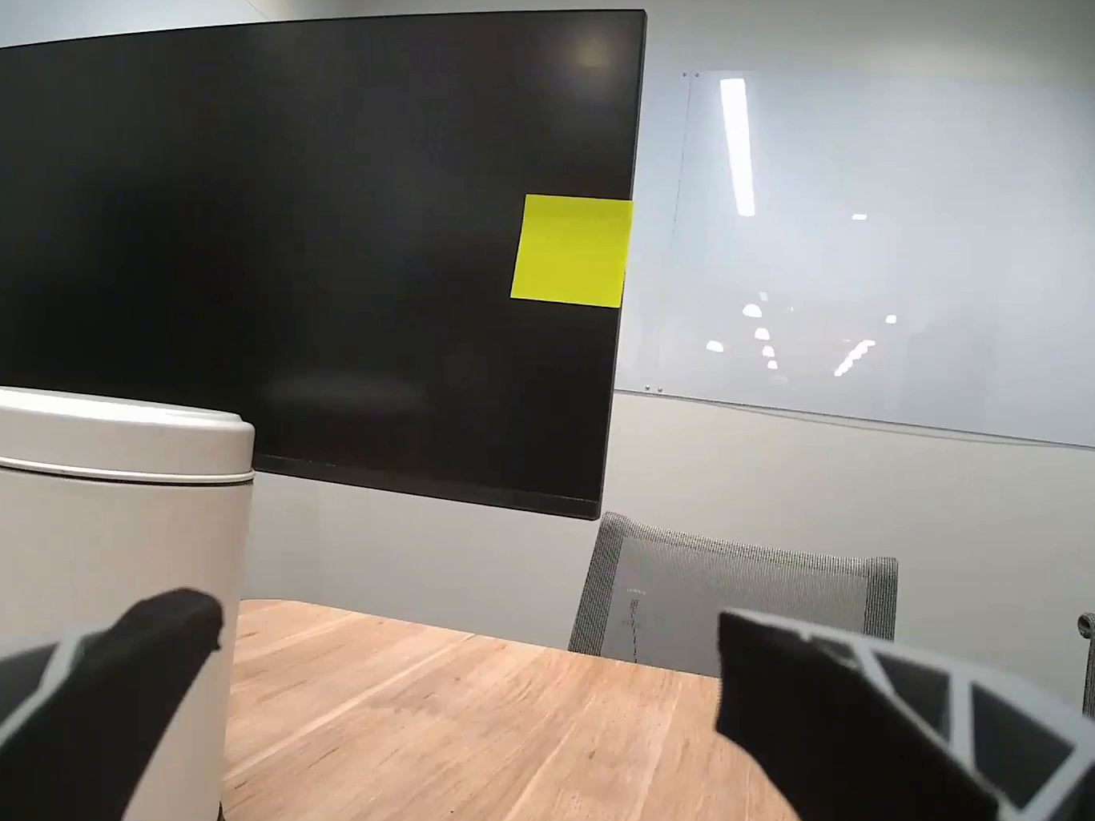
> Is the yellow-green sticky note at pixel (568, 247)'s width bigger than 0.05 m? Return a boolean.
True
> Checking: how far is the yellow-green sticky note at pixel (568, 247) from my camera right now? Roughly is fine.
Approximately 0.54 m.
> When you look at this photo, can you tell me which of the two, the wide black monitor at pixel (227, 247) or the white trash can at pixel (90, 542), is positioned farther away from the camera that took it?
The wide black monitor.
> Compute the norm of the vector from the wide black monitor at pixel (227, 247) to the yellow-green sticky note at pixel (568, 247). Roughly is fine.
Approximately 0.27 m.
